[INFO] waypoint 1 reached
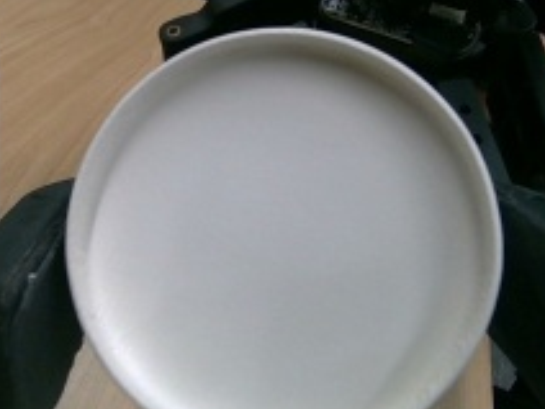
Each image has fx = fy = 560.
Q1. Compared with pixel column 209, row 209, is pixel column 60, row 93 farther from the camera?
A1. Yep.

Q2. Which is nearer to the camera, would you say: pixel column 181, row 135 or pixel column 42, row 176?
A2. Pixel column 181, row 135.

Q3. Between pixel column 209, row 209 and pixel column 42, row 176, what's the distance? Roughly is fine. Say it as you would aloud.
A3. Twenty-four centimetres.

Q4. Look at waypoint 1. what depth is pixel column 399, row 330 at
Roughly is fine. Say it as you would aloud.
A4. Eight centimetres.

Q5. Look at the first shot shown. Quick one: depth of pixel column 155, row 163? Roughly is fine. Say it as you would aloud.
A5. Eight centimetres.

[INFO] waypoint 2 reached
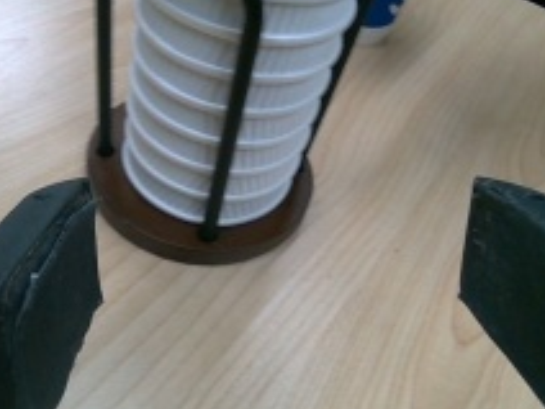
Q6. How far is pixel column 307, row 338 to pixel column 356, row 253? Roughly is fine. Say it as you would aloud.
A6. Five centimetres.

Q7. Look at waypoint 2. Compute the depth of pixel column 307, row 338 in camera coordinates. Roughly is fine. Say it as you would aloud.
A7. Twenty-two centimetres.

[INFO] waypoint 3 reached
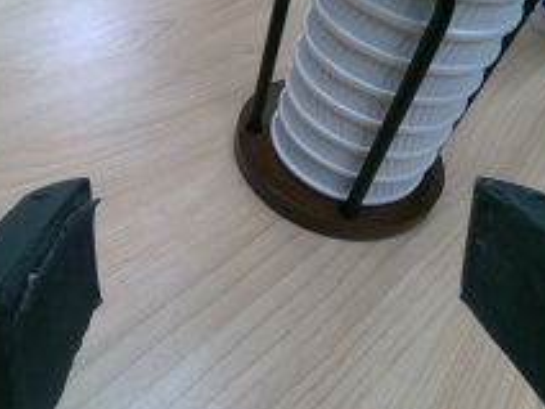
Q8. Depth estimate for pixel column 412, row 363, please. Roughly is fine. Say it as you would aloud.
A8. Twenty-two centimetres.

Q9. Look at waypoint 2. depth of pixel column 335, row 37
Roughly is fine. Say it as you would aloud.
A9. Nineteen centimetres.

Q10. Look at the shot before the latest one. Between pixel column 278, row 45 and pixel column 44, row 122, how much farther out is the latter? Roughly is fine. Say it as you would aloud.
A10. Nine centimetres.

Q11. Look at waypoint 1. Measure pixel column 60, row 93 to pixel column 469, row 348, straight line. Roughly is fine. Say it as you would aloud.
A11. Thirty-three centimetres.

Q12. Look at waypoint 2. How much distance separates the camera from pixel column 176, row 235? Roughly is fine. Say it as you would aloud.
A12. Twenty-three centimetres.

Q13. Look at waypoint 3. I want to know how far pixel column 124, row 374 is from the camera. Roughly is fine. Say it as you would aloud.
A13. Nineteen centimetres.

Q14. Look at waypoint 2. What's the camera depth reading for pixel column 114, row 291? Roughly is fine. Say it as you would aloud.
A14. Twenty-one centimetres.

